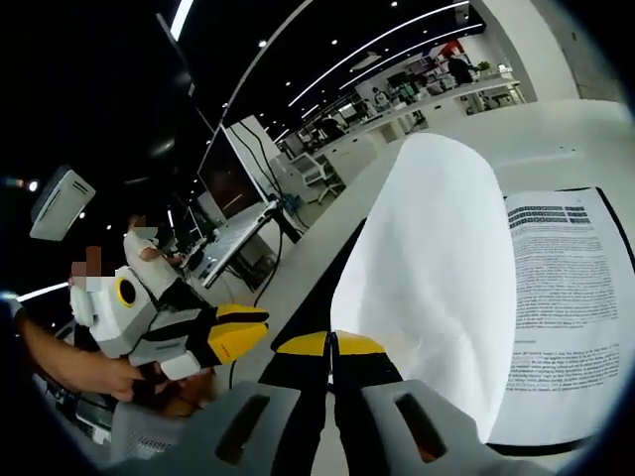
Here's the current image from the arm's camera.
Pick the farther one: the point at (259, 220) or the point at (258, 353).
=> the point at (259, 220)
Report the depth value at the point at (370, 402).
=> roughly 1.9 in
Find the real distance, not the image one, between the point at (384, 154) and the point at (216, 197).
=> roughly 27.6 in
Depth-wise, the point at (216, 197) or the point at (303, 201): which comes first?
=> the point at (216, 197)
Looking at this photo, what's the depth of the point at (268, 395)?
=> roughly 2.0 in
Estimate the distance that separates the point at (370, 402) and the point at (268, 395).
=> roughly 1.2 in
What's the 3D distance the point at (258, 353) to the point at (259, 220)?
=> roughly 11.2 in
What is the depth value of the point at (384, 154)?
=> roughly 32.8 in
